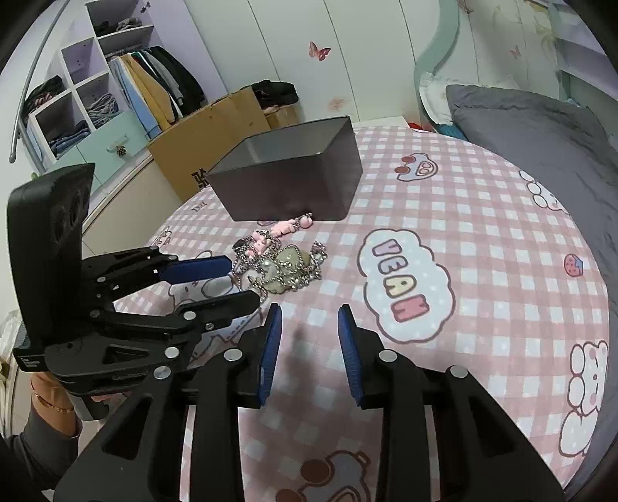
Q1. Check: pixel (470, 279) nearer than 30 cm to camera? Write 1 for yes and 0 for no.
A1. 1

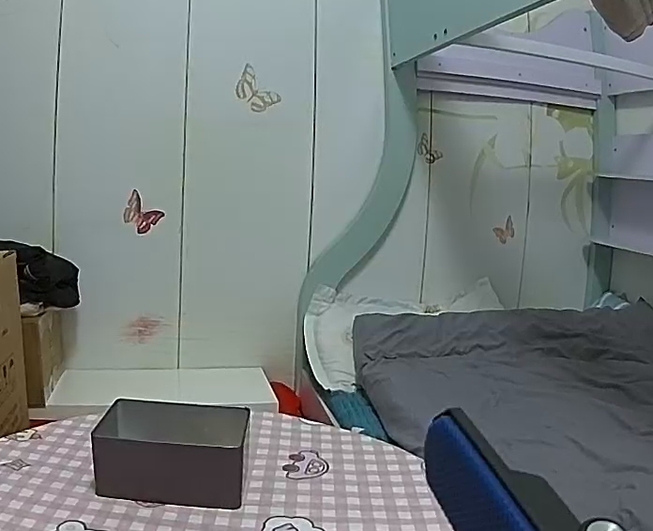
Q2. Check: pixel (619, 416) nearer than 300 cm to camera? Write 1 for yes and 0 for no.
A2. 1

